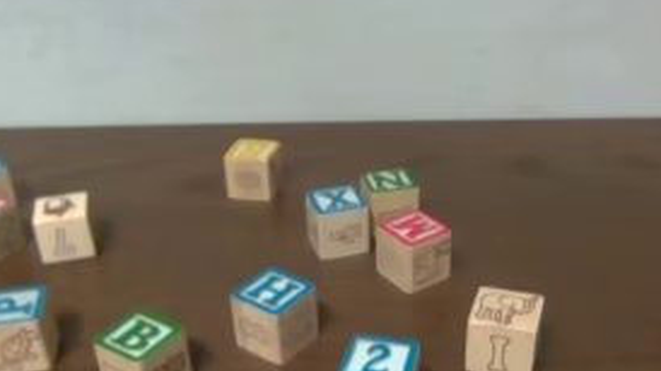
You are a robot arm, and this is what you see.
Query: What distance is the spot at x=256, y=128 from the camera at? Give it in centimetres. Round it.
Result: 62 cm.
Query: Distance, the spot at x=370, y=268 to the spot at x=640, y=128? Give it in centimetres. Round it.
Result: 28 cm.
Query: Tell me how far into the scene the spot at x=640, y=128 sits, measured from the camera. Give it in centimetres. Round it.
Result: 59 cm.
Query: What's the camera depth reading for the spot at x=370, y=268? Give it in centimetres. Round it.
Result: 44 cm.
Query: how far away is the spot at x=319, y=256 from the camera in this shot
Give it in centimetres. Round it.
Result: 45 cm.
Query: Using depth, how far is the spot at x=577, y=186 from the spot at x=319, y=256? Give it in centimetres. Round it.
Result: 19 cm.
Query: camera to the spot at x=326, y=352 longer than camera to the spot at x=577, y=186?
Result: No.
